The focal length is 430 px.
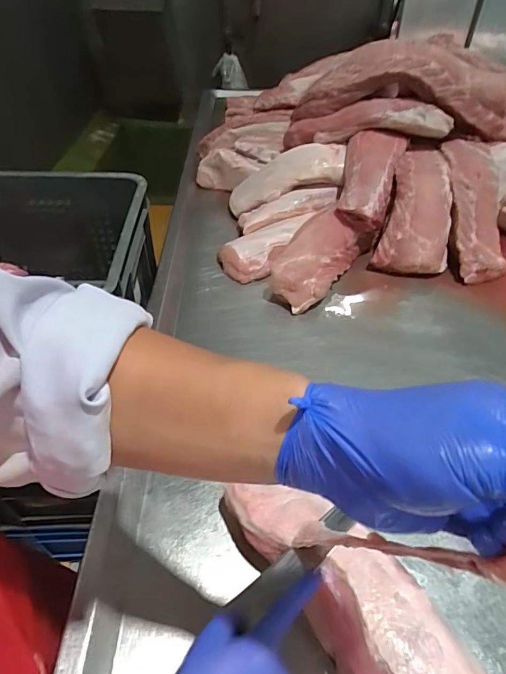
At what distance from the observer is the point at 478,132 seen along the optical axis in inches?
40.26

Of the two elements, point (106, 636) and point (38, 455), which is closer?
point (38, 455)

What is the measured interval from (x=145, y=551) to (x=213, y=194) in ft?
3.01

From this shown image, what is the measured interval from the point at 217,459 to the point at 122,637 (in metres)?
0.33

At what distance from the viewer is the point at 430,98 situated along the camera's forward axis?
38.99 inches

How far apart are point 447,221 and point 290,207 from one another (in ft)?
1.10

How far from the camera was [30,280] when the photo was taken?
0.24m

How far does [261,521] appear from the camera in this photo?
0.46 meters

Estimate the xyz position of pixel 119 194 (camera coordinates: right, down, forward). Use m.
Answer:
(-0.246, -0.262, 0.789)

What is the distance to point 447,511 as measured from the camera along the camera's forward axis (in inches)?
7.04

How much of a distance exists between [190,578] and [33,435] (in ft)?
1.08

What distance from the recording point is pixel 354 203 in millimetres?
891

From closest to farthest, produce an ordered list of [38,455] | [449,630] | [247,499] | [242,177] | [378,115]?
[38,455]
[449,630]
[247,499]
[378,115]
[242,177]

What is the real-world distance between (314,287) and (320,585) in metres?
0.52

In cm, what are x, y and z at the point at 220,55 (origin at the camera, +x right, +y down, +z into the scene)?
(-18.2, -155.9, 237.4)

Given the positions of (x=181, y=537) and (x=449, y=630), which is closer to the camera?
(x=449, y=630)

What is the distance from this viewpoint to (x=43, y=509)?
40.08 inches

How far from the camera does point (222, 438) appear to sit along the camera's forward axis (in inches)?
8.92

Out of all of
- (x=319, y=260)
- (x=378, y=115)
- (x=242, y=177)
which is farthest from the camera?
(x=242, y=177)

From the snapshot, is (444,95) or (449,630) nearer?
(449,630)

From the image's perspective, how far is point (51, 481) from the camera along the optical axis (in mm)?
248

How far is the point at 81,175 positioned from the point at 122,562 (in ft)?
2.13

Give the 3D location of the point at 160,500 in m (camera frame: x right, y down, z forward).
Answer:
(-0.117, 0.205, 0.535)
